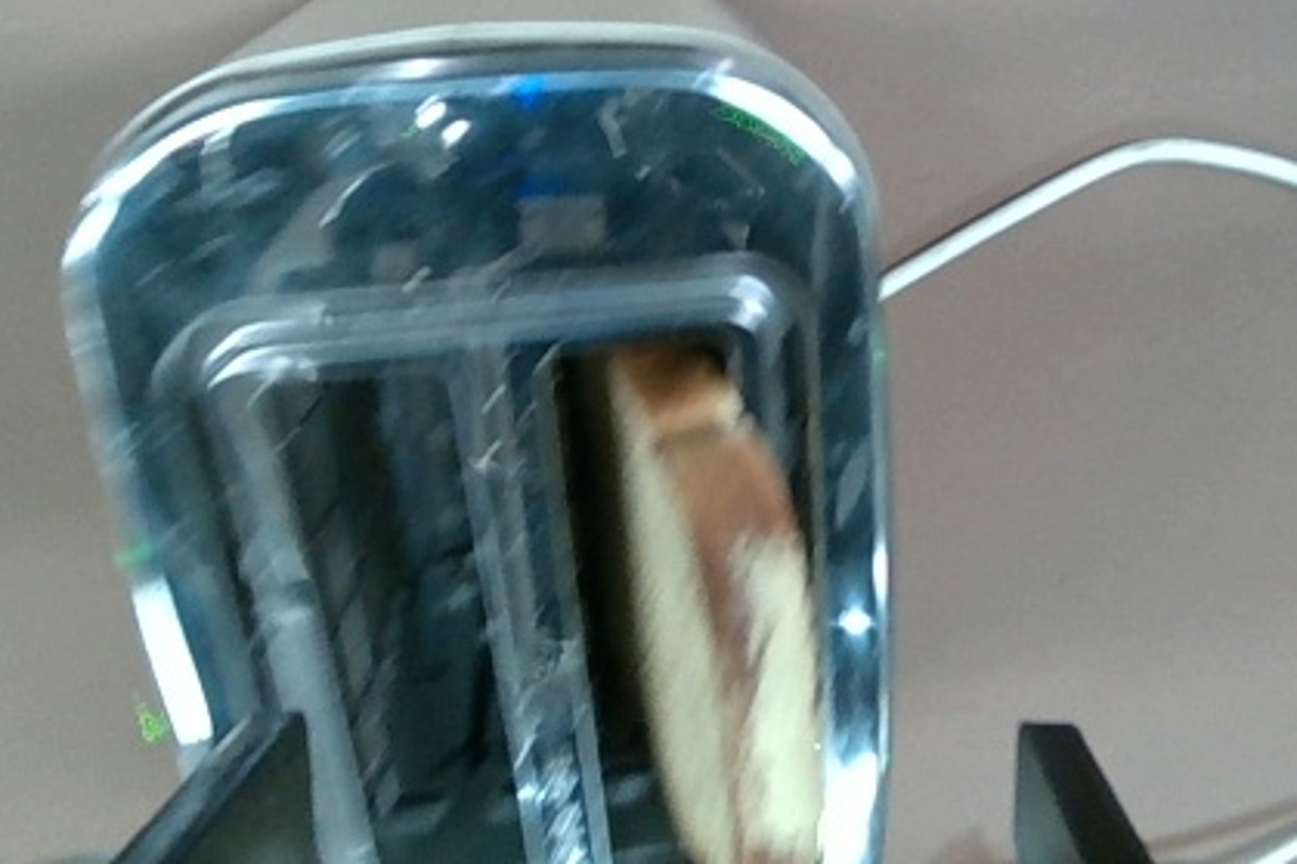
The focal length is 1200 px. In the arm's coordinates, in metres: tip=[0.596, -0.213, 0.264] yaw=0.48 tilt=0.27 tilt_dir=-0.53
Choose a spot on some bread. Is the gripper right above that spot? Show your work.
Bread: at (719, 664)
Going straight down, the gripper lands at: (642, 514)
Offset right in the image ≈ 0.011 m
Offset up in the image ≈ -0.016 m
Image right, in the arm's axes = (cos(yaw), sin(yaw)) = (cos(0.48), sin(0.48)) = (0.887, 0.462)
Image up, in the arm's axes = (-sin(yaw), cos(yaw)) = (-0.462, 0.887)
Move = offset right × image right + offset up × image up = 0.011 × (0.887, 0.462) + (-0.016) × (-0.462, 0.887) = (0.017, -0.009) m
Target = tip + move = (0.596, -0.213) + (0.017, -0.009) = (0.613, -0.222) m
Length of the move = √(0.017² + (-0.009)²) = 0.019 m
Lined up (within 0.02 m)? 0.019 < 0.02, so yes
